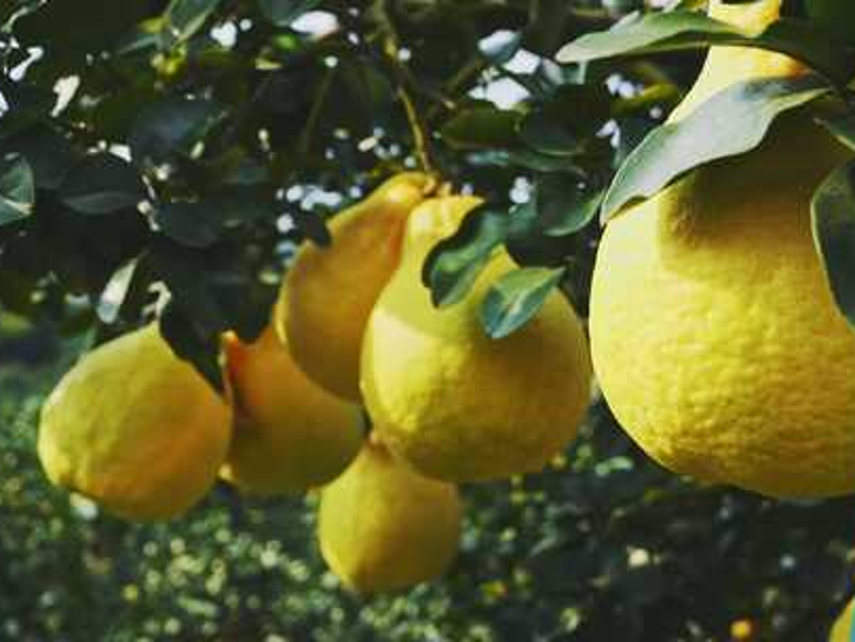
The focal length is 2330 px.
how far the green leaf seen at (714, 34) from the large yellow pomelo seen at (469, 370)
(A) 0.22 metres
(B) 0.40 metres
(B)
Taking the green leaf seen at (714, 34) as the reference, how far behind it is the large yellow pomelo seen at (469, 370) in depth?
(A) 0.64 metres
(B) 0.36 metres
(B)
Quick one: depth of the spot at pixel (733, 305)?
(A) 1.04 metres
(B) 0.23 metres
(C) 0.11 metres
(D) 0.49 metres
(A)
